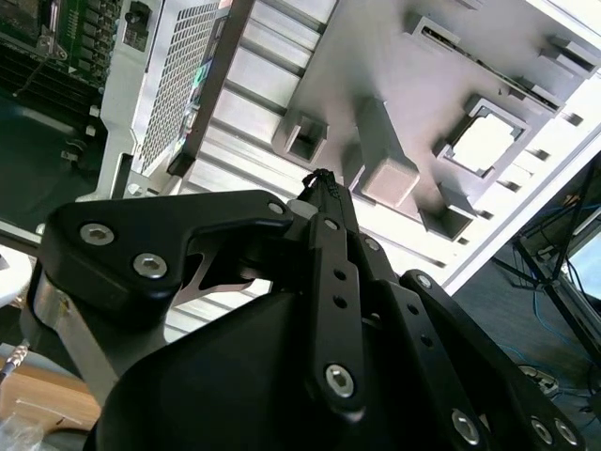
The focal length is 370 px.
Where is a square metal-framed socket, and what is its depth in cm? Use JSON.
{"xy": [486, 121], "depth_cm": 32.7}
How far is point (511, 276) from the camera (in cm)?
150.8
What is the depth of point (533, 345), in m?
1.72
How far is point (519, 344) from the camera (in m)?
1.72
